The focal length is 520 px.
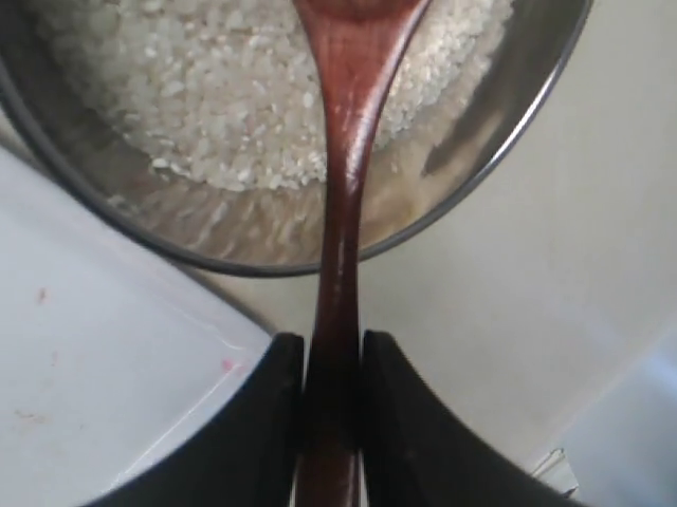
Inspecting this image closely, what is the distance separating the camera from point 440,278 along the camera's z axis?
0.285 m

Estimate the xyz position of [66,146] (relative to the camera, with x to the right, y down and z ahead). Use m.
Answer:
(-0.049, -0.015, 0.096)

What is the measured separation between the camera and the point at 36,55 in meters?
0.097

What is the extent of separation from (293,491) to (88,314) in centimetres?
11.2

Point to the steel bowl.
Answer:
(264, 238)

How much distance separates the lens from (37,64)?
0.096 metres

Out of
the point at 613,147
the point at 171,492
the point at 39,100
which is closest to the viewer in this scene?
the point at 171,492

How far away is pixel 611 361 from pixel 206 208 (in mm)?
494

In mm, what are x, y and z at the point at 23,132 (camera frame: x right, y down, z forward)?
(-52, -16, 87)

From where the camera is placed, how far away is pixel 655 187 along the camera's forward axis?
1.197ft

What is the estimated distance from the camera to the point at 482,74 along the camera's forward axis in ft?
0.495

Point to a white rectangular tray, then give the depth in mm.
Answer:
(85, 371), 187 mm

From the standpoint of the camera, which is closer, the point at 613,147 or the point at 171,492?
the point at 171,492

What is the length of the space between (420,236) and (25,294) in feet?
0.549

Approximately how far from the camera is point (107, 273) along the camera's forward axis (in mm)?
172

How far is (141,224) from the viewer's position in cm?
10.6

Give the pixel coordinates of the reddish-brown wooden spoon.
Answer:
[343, 189]

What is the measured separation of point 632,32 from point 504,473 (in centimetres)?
26.7

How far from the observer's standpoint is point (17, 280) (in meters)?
0.158

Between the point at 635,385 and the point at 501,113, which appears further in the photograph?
the point at 635,385
